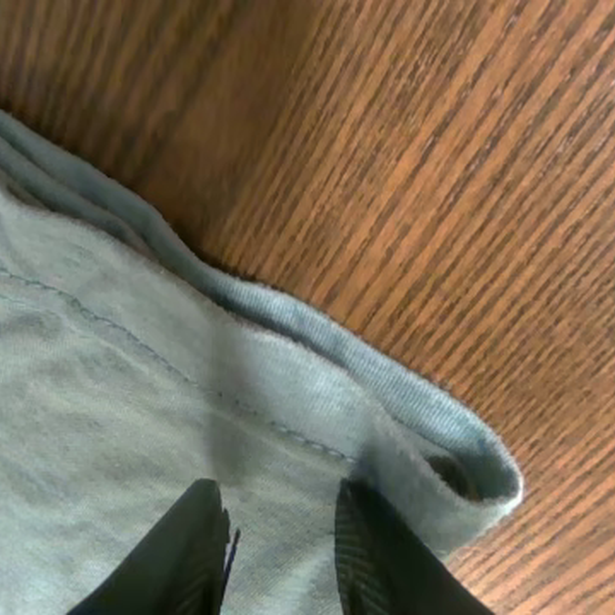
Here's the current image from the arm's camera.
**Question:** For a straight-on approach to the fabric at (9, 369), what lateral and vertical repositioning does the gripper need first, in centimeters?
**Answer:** About 5.6 centimetres to the left and 1.1 centimetres up.

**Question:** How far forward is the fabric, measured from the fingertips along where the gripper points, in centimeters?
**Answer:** The fabric: 2.6 centimetres.

